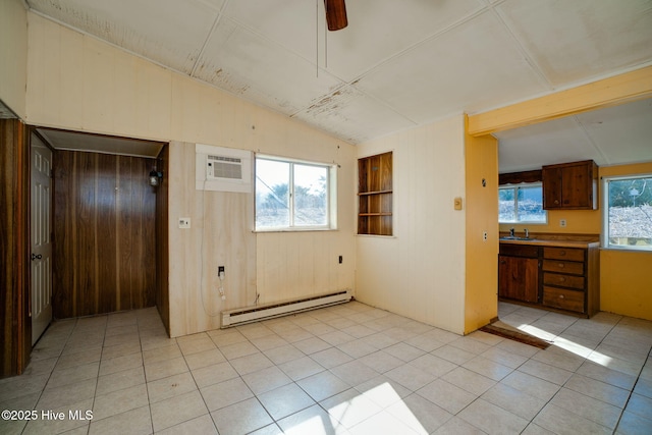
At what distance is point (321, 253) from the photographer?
432 centimetres

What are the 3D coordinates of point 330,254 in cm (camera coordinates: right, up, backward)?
(7, -57, -441)

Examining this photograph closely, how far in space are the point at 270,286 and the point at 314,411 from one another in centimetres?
203

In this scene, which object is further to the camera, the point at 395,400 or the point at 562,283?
the point at 562,283

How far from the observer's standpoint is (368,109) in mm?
3457

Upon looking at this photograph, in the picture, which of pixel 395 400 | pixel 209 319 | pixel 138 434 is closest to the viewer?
pixel 138 434

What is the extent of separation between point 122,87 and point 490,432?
165 inches

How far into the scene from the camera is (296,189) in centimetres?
420

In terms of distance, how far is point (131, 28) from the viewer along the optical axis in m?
2.55

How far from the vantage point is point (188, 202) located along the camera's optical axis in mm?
3266

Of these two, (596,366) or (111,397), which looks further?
(596,366)

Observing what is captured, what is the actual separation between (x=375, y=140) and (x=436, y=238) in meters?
1.78

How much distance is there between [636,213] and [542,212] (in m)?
1.07

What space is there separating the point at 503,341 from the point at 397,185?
2.19 meters

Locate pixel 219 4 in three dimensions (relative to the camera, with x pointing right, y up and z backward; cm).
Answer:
(-82, 164, -218)

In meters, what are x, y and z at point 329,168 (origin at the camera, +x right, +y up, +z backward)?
(0.06, 0.78, -4.55)

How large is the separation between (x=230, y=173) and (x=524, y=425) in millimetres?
3499

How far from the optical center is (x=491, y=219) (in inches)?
144

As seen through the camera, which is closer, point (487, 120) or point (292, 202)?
point (487, 120)

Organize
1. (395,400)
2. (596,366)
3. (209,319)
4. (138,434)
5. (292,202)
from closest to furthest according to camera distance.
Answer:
(138,434) → (395,400) → (596,366) → (209,319) → (292,202)

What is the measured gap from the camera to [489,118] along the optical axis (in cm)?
310

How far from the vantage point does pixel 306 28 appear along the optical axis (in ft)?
7.63

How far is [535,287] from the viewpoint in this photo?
4.22 metres
